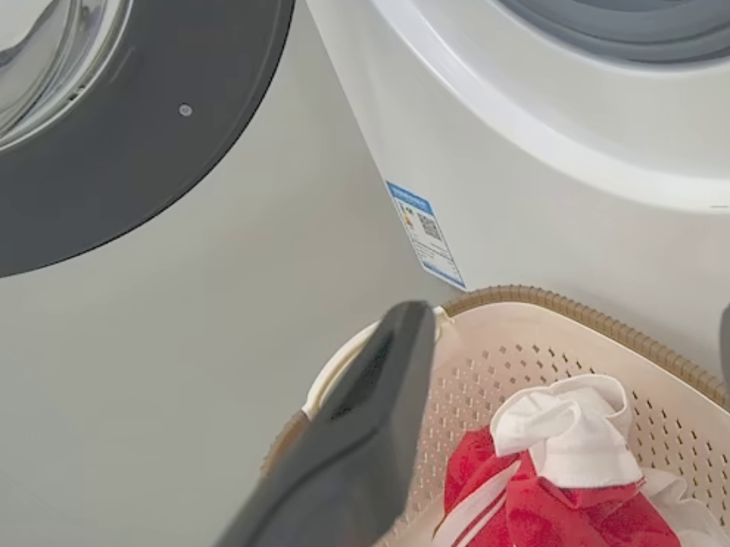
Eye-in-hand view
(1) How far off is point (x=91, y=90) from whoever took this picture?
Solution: 49.8cm or so.
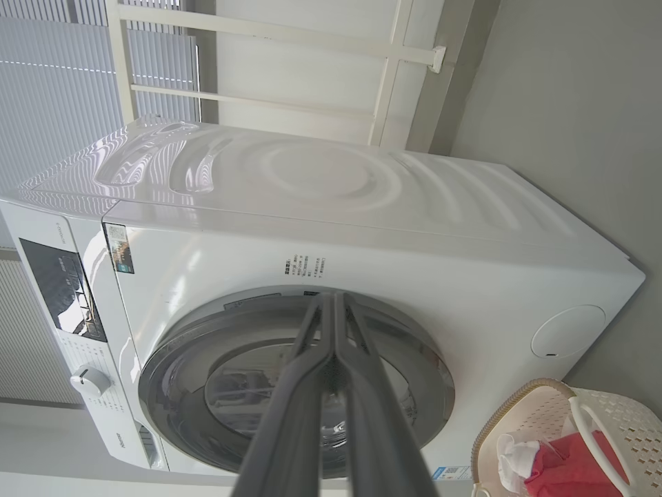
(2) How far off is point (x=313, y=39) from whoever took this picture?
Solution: 113.9cm or so.
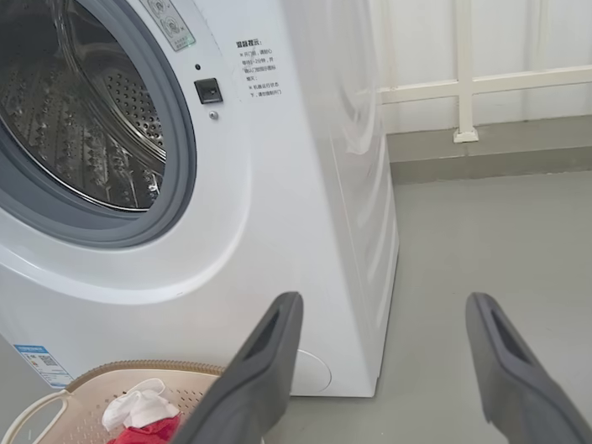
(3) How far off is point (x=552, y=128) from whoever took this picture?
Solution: 120.3cm or so.
